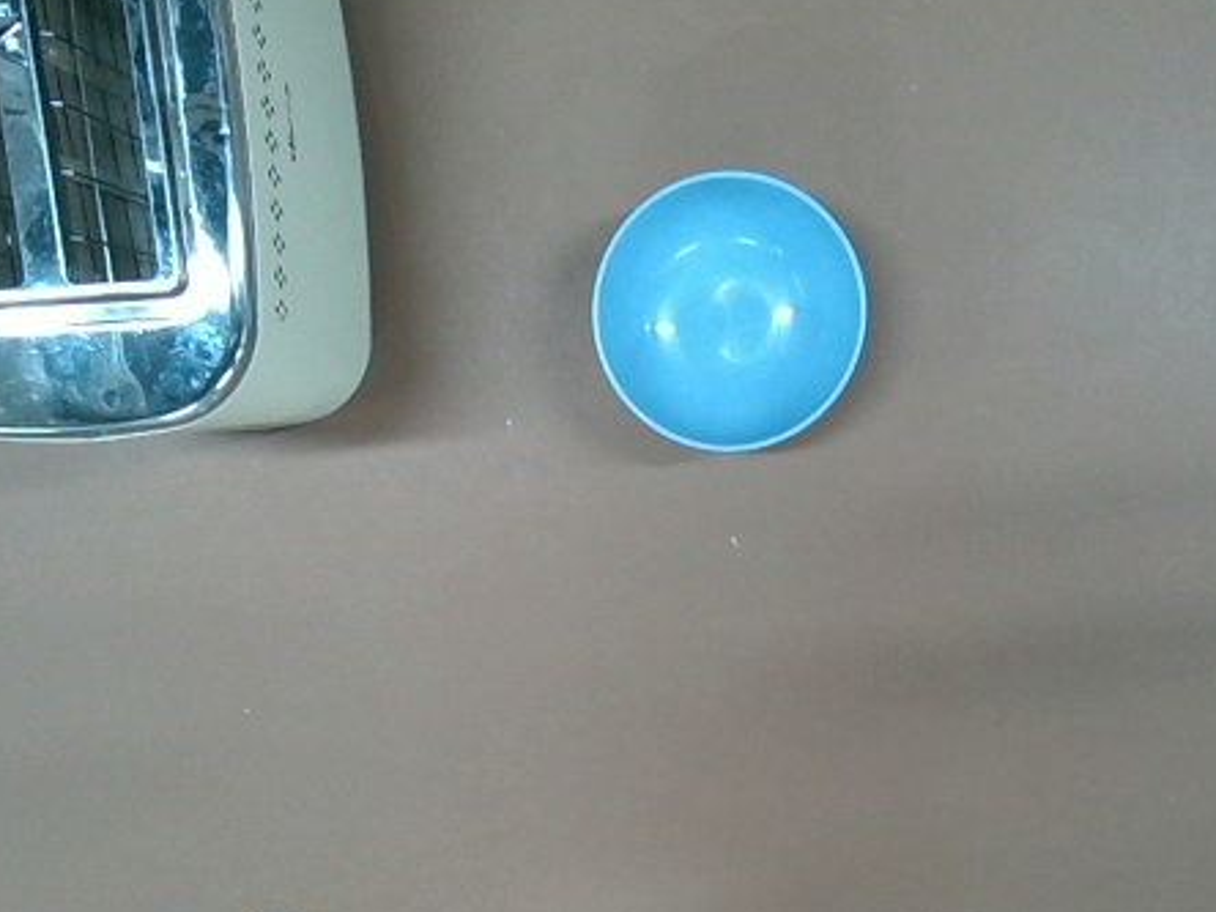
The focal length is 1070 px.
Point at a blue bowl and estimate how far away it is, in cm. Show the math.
Pixel: (729, 291)
Edge pixels: (631, 409), (826, 213)
Size in the image = √((826 - 631)² + (409 - 213)²) = 276 px
Physical size ≈ 13.8 cm
Depth = focal length × physical size / size in the image = 1070 × 13.8 / 276 = 53.5 cm
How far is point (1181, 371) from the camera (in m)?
0.577
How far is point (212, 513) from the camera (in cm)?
59.0
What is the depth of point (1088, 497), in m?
0.589
